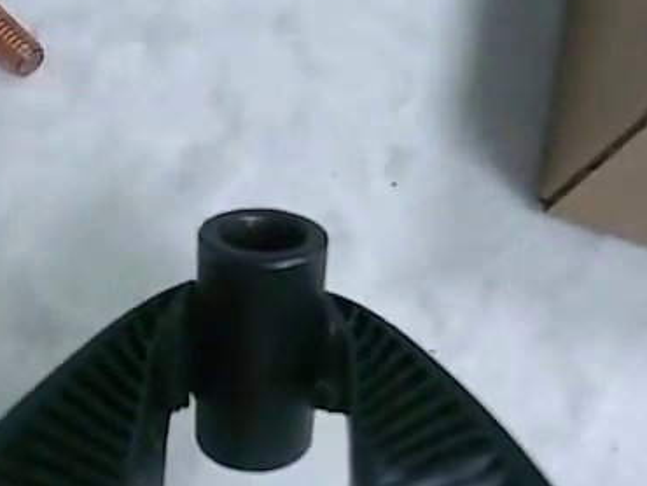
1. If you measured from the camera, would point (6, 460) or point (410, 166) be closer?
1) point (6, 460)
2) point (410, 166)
1
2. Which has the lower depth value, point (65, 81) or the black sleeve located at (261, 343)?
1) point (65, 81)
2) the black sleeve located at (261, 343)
2
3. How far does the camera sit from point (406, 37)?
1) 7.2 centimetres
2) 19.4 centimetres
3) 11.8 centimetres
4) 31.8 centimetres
2
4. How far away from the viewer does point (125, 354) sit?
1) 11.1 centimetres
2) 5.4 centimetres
1
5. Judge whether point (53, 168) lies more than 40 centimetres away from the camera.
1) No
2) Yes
1
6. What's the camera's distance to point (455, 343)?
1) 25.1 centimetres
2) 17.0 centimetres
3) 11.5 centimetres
2
